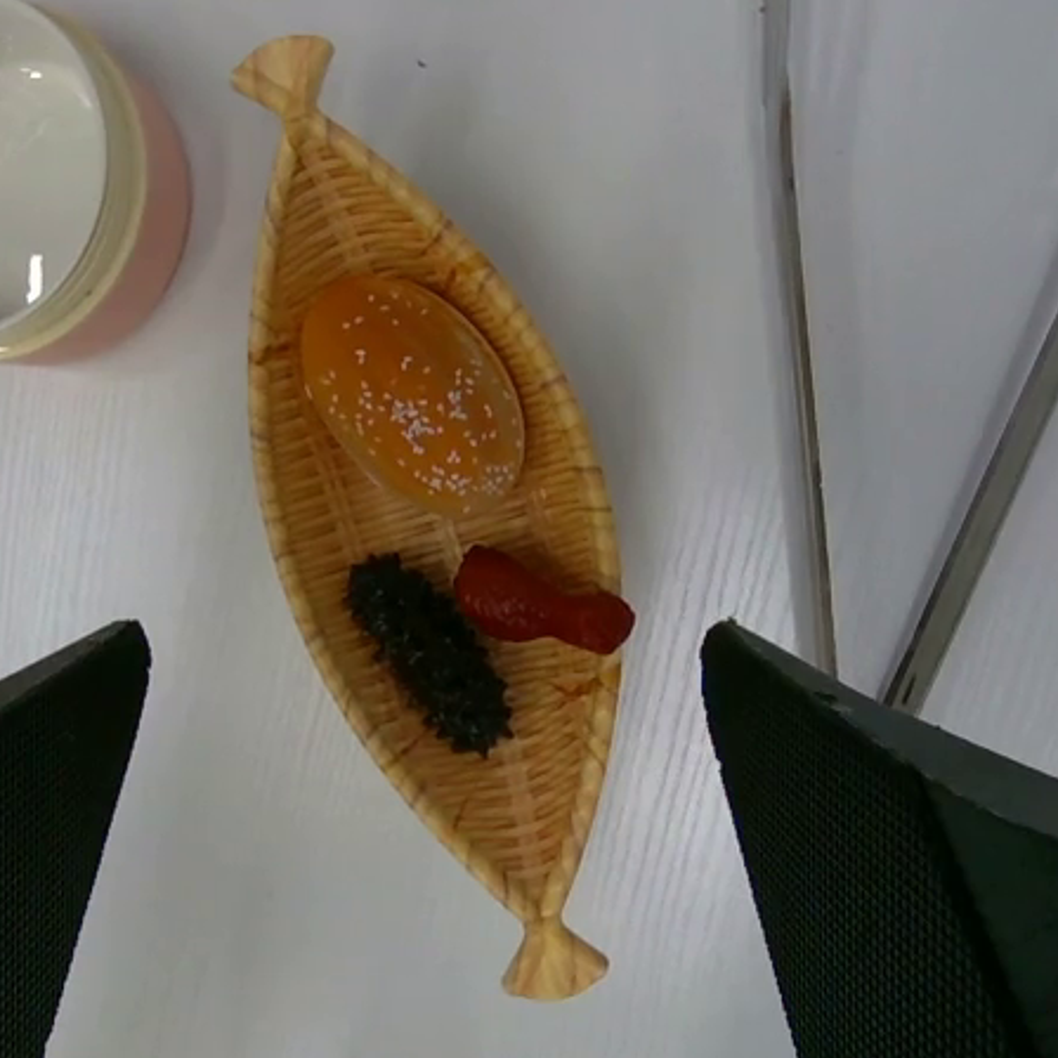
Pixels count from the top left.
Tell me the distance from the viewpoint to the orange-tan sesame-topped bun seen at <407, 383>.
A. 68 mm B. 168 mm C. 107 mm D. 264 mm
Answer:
D.
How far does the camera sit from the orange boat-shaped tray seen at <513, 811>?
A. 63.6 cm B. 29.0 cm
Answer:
B.
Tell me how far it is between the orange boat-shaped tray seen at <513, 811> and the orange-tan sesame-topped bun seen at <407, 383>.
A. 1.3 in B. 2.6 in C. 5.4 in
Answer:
C.
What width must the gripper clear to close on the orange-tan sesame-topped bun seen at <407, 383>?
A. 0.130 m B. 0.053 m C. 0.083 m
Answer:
B.
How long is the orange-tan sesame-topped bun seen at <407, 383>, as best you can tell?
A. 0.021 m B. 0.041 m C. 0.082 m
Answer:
C.
